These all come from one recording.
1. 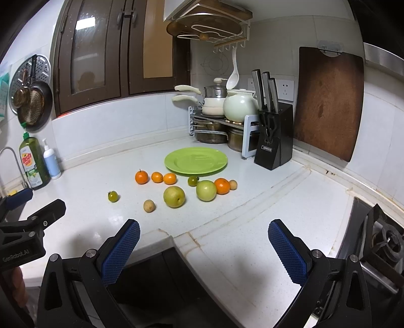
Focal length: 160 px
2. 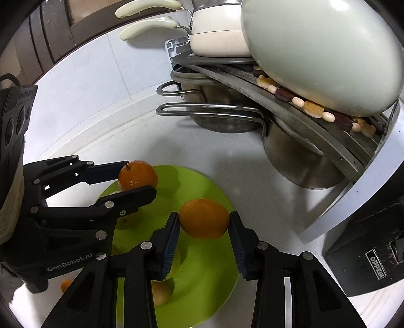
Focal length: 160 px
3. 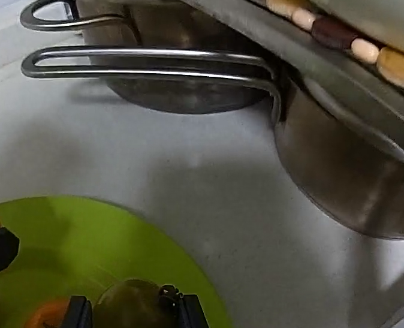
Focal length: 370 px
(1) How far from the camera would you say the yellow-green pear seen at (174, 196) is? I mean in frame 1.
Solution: 32.6 centimeters or so.
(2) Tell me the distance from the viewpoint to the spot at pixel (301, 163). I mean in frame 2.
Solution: Roughly 16.0 centimeters.
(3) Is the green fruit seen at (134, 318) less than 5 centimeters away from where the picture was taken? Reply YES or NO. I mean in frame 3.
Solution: NO.
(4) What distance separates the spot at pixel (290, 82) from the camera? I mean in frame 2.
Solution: It's 8.7 centimeters away.
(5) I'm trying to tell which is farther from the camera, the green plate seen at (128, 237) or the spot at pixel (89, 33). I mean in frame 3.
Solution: My answer is the spot at pixel (89, 33).
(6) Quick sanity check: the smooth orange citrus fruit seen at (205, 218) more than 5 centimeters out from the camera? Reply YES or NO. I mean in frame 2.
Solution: YES.
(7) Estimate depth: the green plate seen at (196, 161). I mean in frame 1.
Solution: I'd estimate 55.1 centimeters.
